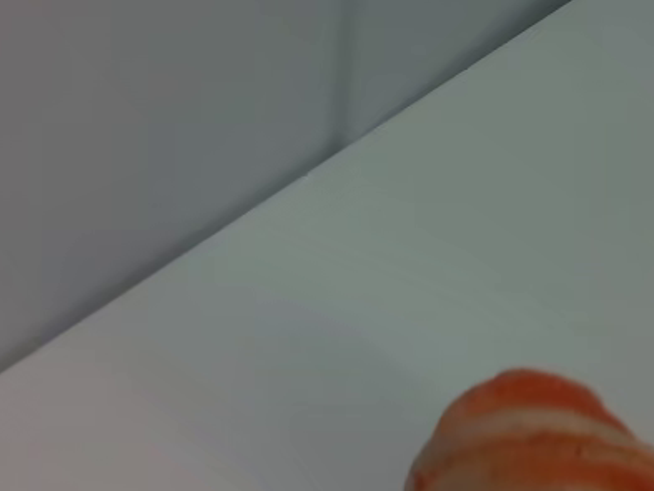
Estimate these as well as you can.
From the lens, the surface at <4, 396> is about 41.4 cm away.
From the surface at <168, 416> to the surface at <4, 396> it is 6.7 cm.
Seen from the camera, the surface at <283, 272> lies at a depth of 47.2 cm.
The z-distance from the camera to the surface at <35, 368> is 42.5 cm.
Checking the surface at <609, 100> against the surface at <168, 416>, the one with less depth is the surface at <168, 416>.
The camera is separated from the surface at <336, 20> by 49.5 cm.
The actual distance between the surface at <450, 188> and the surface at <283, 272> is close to 10.5 cm.
